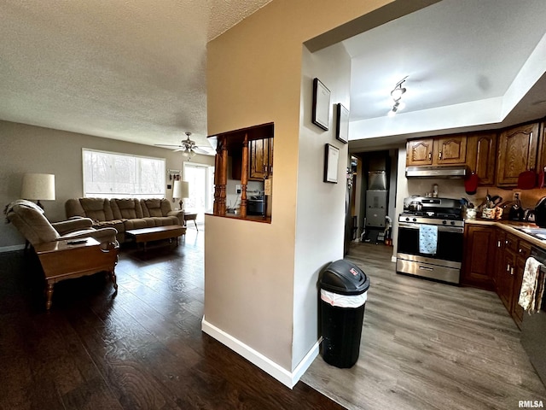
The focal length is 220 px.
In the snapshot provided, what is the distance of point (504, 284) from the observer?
2.54 metres

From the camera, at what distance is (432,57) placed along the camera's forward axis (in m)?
2.03

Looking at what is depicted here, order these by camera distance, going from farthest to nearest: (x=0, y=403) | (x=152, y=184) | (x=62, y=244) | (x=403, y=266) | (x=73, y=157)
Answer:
(x=152, y=184) → (x=73, y=157) → (x=403, y=266) → (x=62, y=244) → (x=0, y=403)

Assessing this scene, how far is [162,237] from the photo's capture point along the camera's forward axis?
477 centimetres

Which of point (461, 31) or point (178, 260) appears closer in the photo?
point (461, 31)

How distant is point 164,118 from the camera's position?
3.95m

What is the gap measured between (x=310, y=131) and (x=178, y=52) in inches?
62.1

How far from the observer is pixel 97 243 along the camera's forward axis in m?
2.70

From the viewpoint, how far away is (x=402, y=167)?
4.11 m

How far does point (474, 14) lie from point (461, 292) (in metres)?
3.07

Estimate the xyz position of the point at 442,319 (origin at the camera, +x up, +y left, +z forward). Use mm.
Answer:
(-1185, -1749, 2264)

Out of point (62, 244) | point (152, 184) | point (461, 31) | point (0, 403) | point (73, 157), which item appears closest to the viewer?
point (0, 403)

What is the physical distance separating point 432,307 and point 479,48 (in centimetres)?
259

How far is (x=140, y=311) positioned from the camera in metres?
2.29

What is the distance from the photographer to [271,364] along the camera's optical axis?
1534 millimetres

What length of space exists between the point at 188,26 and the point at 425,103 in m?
3.11

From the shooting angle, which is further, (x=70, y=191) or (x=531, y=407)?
(x=70, y=191)

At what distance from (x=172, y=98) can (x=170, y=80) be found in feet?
1.78

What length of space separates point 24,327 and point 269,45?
3.14 metres

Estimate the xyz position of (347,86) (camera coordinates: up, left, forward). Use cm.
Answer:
(109, -69, 201)

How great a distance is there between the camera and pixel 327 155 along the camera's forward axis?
5.49 feet

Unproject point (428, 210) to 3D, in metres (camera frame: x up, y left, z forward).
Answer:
(-0.10, -2.67, 3.76)

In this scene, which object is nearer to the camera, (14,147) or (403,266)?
(403,266)
